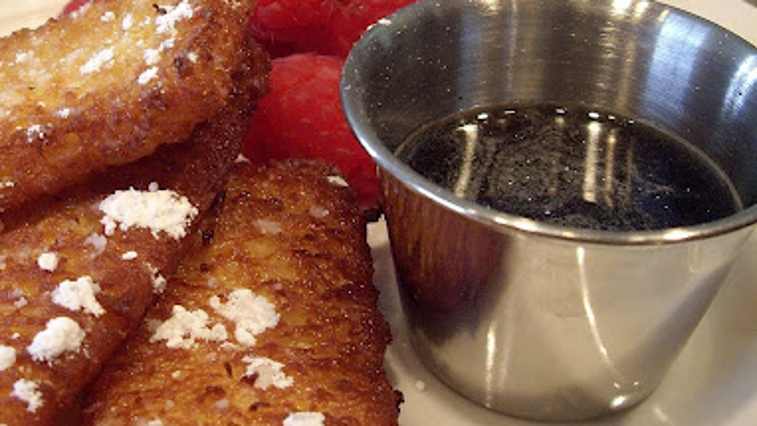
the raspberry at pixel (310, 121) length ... 29 millimeters.
